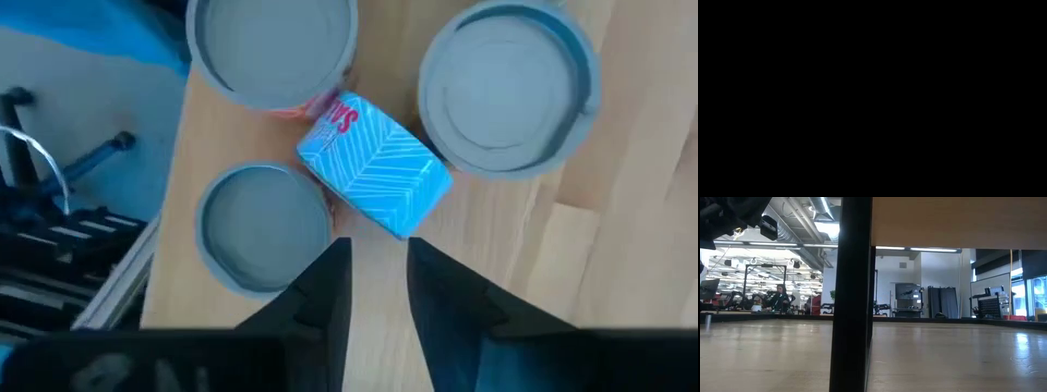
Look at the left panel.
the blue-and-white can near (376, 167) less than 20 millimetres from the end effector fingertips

No

